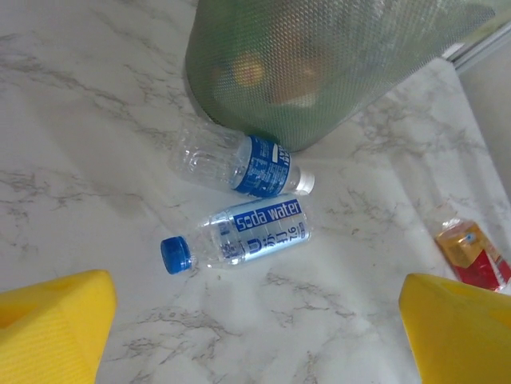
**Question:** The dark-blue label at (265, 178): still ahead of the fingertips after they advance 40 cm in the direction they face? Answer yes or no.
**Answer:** no

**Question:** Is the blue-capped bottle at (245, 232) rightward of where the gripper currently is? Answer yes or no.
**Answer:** no

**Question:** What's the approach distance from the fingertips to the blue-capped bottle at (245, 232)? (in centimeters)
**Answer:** ~17 cm

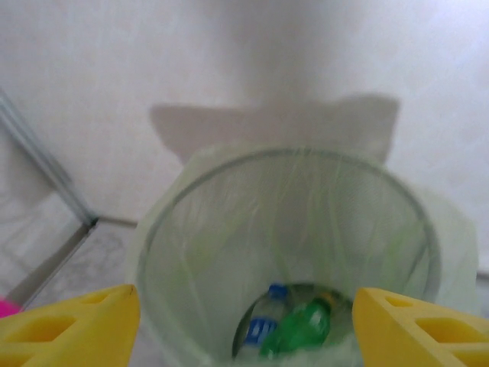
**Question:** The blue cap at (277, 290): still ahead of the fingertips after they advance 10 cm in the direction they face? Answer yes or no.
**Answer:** yes

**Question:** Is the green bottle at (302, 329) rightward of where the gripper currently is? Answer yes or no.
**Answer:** yes

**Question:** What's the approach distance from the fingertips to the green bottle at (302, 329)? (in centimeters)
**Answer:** ~23 cm

